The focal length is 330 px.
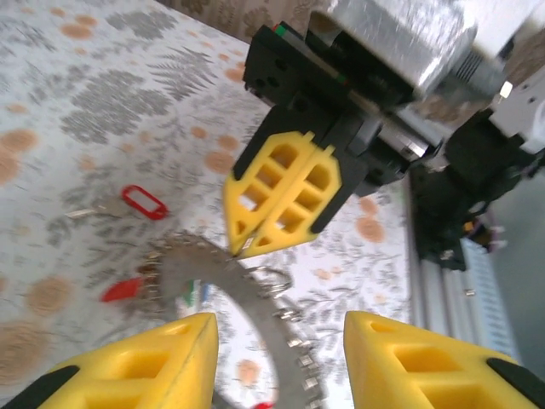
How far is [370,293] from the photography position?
1.149 ft

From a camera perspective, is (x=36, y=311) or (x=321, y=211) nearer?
(x=321, y=211)

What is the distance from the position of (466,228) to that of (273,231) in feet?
1.44

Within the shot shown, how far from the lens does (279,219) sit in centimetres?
15.7

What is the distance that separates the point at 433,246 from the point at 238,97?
35.0 centimetres

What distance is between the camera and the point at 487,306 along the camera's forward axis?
15.64 inches

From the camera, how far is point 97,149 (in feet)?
1.15

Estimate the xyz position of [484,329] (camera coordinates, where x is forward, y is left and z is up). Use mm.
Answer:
(371, -236, -140)

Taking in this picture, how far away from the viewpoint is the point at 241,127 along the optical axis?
462 millimetres

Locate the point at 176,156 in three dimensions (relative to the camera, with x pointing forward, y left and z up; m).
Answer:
(0.384, 0.114, 0.056)

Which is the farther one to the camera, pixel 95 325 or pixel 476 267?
pixel 476 267

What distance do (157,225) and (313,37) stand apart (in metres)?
0.26

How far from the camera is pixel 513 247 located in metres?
0.50

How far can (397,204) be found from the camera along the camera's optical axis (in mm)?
469

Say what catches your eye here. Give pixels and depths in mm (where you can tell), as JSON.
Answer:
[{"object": "red-tagged key", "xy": [143, 203], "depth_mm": 326}, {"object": "keyring", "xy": [247, 311]}]

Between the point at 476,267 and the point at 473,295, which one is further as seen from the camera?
the point at 476,267

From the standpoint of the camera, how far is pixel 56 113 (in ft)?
1.19

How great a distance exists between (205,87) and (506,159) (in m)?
0.40
